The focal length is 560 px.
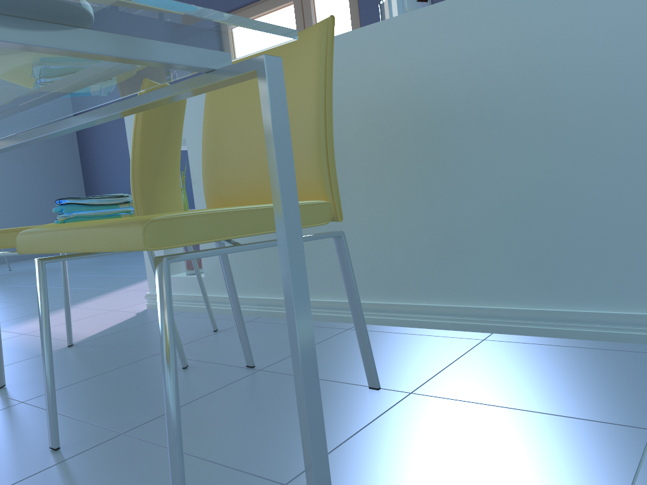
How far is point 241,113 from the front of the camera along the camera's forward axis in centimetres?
114

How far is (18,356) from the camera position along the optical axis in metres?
1.67

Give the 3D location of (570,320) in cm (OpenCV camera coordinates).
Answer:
(55, 17, 124)

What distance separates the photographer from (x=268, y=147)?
0.67m

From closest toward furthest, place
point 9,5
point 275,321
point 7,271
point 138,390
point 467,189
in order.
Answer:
1. point 9,5
2. point 138,390
3. point 467,189
4. point 275,321
5. point 7,271

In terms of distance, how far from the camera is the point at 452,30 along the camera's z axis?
52.1 inches

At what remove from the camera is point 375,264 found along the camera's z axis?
5.08 ft

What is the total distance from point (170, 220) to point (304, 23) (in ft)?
13.0

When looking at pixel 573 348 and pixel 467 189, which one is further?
pixel 467 189

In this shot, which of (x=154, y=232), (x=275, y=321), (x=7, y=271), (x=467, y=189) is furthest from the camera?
(x=7, y=271)

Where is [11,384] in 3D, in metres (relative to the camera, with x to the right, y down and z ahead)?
(-0.77, 0.35, 1.38)

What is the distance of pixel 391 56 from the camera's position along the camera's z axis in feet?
4.69

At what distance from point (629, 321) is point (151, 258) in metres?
1.06

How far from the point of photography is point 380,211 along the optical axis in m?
1.51

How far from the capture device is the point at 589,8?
114 centimetres

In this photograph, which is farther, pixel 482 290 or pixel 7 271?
pixel 7 271

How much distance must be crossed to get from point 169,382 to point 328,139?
50cm

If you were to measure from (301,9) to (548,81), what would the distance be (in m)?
3.49

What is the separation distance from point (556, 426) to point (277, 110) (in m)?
0.62

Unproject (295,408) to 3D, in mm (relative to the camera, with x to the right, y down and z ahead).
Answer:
(-51, 304, 1022)

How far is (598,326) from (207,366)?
0.89 meters

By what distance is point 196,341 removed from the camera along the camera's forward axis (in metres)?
1.60

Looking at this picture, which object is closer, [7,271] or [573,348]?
[573,348]
